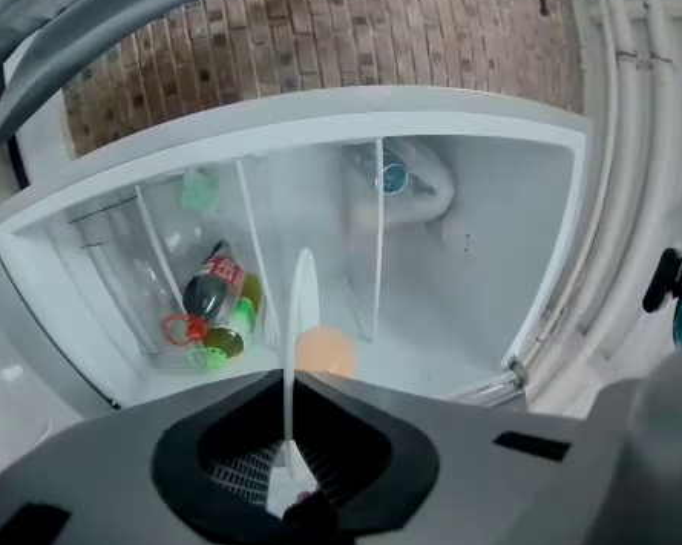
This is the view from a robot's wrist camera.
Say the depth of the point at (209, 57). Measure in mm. 423 mm
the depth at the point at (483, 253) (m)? 0.412 m
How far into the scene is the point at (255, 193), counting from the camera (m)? 0.534 m
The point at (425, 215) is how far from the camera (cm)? 46.5 cm
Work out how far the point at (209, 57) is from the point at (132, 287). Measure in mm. 658 mm
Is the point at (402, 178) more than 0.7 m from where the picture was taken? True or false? False
